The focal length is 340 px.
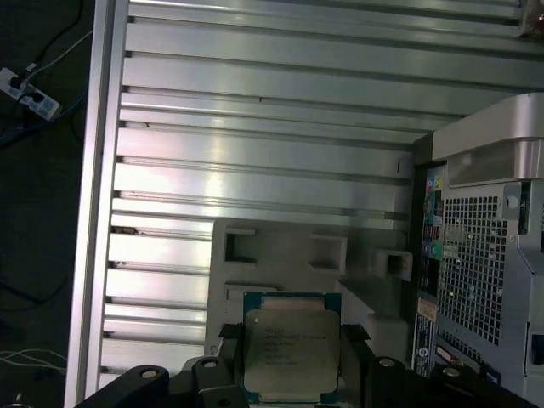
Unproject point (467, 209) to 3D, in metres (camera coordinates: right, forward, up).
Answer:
(0.170, 0.289, -0.001)

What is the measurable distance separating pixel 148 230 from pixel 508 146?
346 millimetres

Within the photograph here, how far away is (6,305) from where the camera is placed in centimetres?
117.2

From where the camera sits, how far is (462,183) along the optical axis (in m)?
0.30

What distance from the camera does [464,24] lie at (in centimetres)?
38.6

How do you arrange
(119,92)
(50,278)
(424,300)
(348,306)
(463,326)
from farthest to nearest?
(50,278) > (119,92) > (424,300) > (348,306) > (463,326)

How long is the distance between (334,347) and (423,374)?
0.28 m

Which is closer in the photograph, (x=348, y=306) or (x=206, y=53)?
(x=348, y=306)

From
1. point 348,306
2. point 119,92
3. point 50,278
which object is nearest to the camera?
point 348,306

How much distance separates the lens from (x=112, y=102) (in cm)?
37.4

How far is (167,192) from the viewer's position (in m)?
0.38

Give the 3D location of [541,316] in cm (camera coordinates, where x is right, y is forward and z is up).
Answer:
(17.5, 21.6, -7.0)

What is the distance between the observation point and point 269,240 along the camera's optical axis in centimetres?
37.4

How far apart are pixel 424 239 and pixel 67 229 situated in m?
1.20

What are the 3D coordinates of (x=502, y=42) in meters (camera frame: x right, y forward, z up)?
(0.269, 0.388, 0.194)

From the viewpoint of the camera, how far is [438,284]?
32.8cm

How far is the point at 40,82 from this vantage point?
3.849 ft

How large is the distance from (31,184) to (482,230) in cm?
135.6

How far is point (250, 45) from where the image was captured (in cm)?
37.9

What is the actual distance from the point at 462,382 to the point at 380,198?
0.30 meters

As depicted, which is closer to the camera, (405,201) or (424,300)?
(424,300)

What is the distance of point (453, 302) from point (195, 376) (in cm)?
27.5

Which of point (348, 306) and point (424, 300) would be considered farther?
point (424, 300)
